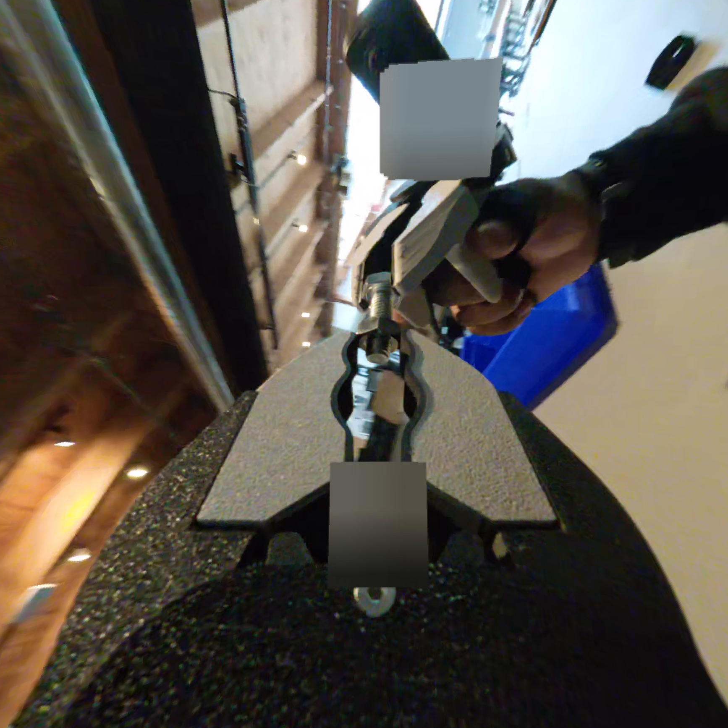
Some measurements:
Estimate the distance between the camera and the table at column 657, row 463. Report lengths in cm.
28.8 centimetres.
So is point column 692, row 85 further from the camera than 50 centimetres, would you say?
No.
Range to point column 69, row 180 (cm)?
226.3 centimetres.
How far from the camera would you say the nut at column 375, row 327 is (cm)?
12.7 centimetres.
